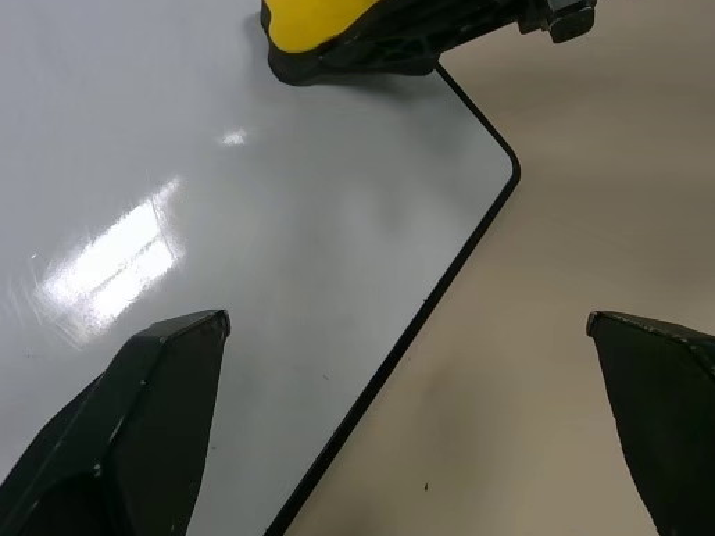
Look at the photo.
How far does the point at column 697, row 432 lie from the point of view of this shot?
I'd estimate 71 mm.
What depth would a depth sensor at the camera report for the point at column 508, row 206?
The depth is 225 mm.
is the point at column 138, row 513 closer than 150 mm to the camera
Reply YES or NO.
YES.
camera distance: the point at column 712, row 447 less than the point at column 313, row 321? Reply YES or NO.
YES.
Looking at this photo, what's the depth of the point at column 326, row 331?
The depth is 162 mm.
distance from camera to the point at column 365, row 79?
201 mm.
